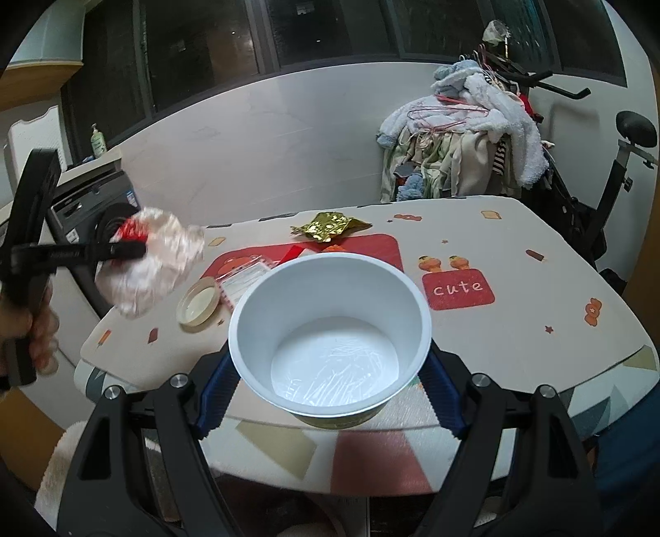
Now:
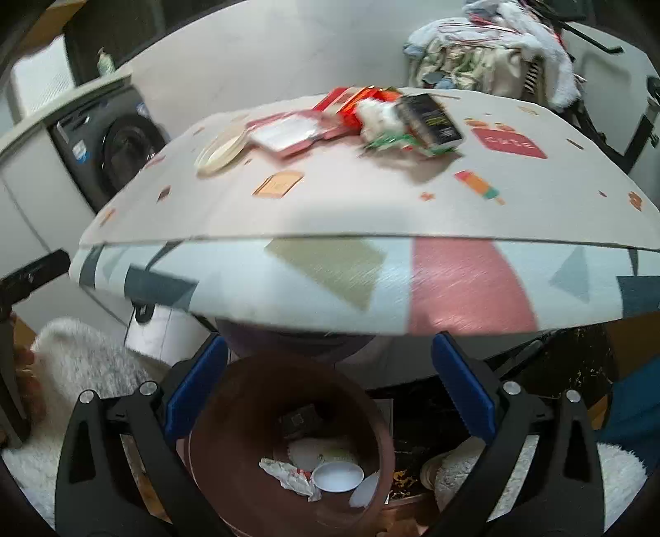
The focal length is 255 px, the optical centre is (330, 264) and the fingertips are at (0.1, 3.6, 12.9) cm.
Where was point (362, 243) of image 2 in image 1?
[302, 434]
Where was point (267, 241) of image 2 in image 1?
[237, 421]
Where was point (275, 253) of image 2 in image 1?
[243, 432]
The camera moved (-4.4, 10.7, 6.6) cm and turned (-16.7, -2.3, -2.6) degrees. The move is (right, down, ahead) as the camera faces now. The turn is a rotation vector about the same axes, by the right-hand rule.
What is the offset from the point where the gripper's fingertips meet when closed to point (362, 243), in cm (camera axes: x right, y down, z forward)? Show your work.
Same point in image 1: (302, 434)
Lens distortion: too large to triangulate
Estimated depth ≈ 16.9 cm
Right of the camera = (x - centre x) * depth / focal length = (362 - 330) * 16.9 / 255 = 2.1 cm
Down from the camera = (y - centre y) * depth / focal length = (243 - 264) * 16.9 / 255 = -1.4 cm
From the fingertips = (right, down, depth) - fingertips = (2.1, -1.4, 16.9) - (0.1, 3.6, 12.9) = (2.0, -5.0, 4.0) cm
Would closing now pinch that exact spot? no
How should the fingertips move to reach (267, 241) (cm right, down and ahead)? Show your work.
Same point in image 1: (237, 421)
Lens distortion: too large to triangulate
Estimated depth ≈ 18.8 cm
Right of the camera ≈ -4.8 cm
Down from the camera ≈ -1.7 cm
From the fingertips = (right, down, depth) - fingertips = (-4.8, -1.7, 18.8) - (0.1, 3.6, 12.9) = (-4.9, -5.3, 5.9) cm
Would closing now pinch that exact spot? no
